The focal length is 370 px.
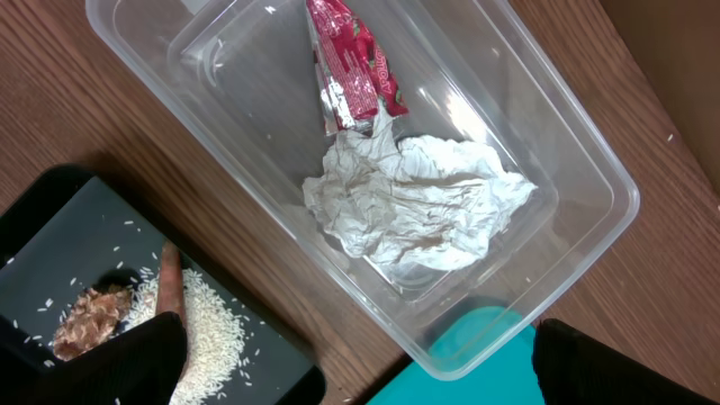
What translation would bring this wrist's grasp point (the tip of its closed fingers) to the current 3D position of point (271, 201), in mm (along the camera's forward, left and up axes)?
(125, 54, 35)

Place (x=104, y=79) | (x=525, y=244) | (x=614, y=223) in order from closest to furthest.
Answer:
(x=614, y=223), (x=104, y=79), (x=525, y=244)

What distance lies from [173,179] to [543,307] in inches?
11.66

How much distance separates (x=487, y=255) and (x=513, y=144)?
0.10m

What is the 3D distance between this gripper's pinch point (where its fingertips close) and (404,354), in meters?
0.28

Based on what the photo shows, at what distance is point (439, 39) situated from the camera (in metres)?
0.31

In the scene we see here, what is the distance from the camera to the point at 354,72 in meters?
0.27

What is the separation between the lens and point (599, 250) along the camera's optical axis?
0.795 feet

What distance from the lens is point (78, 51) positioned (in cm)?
28.0

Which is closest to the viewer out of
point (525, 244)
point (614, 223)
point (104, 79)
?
point (614, 223)

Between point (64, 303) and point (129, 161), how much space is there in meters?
0.13

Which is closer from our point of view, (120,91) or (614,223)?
(614,223)

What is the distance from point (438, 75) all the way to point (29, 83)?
0.33 m

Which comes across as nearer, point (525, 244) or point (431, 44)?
point (431, 44)

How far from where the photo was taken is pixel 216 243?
1.026ft

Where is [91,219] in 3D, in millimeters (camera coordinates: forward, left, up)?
(294, 220, -13)

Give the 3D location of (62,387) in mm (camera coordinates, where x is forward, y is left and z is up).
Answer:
(58, 48, -30)

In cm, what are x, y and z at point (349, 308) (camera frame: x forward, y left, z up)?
(33.6, 1.2, -9.6)

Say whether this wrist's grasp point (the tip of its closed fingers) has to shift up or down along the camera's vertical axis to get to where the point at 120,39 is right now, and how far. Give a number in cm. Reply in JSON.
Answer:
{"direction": "up", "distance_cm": 12.3}

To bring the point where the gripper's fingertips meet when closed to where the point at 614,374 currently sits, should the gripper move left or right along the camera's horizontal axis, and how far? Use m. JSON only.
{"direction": "right", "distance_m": 0.048}

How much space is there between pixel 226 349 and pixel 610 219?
321 millimetres

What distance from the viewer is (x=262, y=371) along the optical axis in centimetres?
32.9

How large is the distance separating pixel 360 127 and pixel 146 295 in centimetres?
22.8

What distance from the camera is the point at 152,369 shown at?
8.1 cm

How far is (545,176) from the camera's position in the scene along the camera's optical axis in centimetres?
33.3

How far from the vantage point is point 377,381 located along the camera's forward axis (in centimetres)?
34.9
